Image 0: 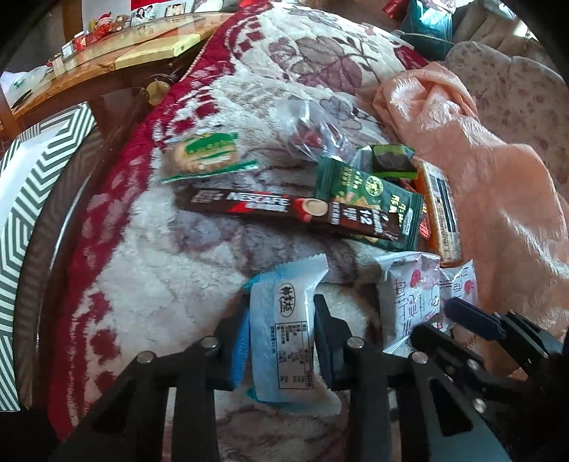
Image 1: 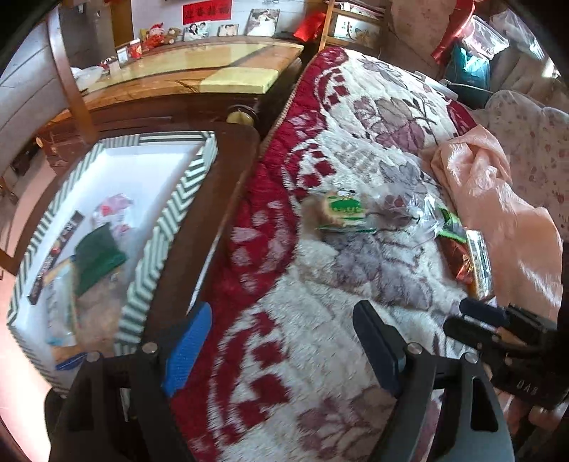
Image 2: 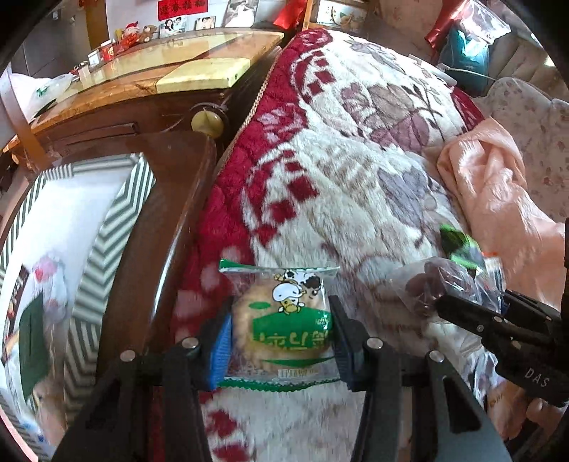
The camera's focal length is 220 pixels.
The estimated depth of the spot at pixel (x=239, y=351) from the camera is 9.0 cm.
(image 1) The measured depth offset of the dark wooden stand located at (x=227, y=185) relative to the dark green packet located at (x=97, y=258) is 10.3 cm.
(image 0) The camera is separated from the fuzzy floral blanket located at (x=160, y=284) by 11.9 cm.
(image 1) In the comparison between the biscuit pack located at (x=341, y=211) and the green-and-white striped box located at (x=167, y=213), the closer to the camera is the green-and-white striped box.
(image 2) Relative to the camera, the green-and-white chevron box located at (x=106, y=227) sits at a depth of 12.0 cm.
